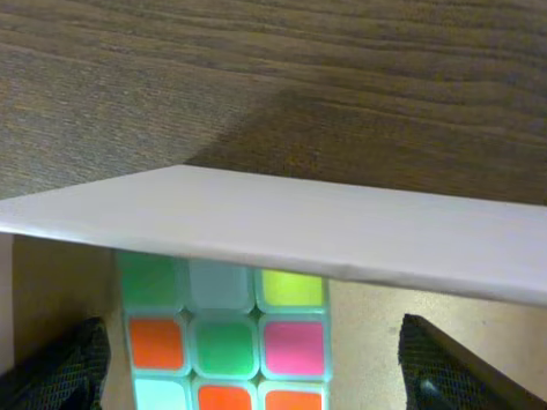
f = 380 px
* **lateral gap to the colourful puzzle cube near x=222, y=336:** 0.6 cm left
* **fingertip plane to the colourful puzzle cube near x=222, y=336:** 0.7 cm
